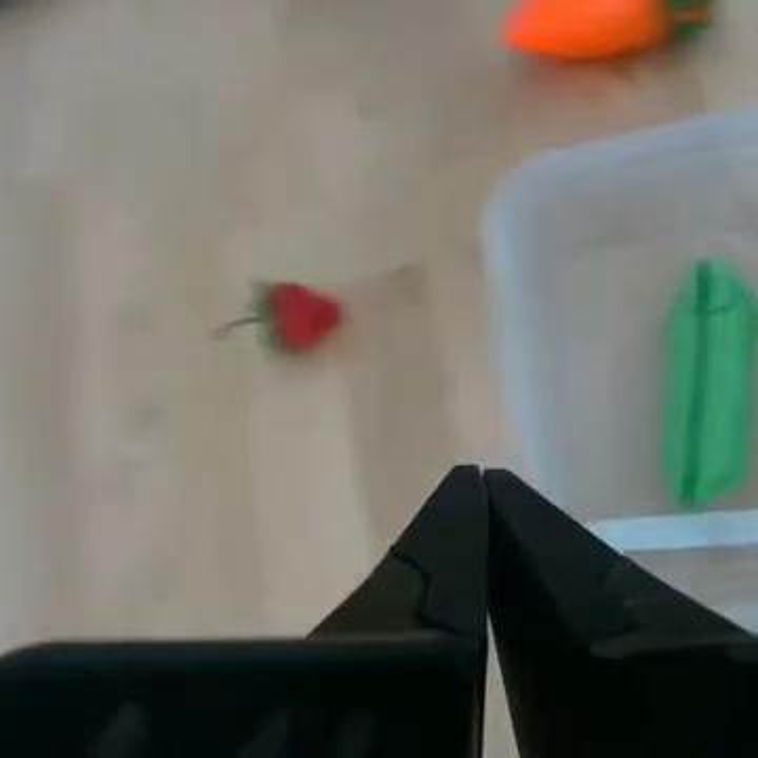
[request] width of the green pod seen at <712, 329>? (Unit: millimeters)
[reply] The green pod seen at <712, 329> measures 28 mm across.
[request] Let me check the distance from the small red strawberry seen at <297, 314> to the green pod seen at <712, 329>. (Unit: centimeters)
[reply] Taking depth into account, the small red strawberry seen at <297, 314> and the green pod seen at <712, 329> are 16.6 cm apart.
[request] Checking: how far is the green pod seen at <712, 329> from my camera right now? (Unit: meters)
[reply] Seen from the camera, the green pod seen at <712, 329> lies at a depth of 0.235 m.
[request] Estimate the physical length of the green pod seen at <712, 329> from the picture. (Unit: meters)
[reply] Lengthwise, the green pod seen at <712, 329> comes in at around 0.085 m.
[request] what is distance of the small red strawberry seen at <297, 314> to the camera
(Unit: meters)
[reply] Looking through the camera, the small red strawberry seen at <297, 314> is about 0.294 m away.
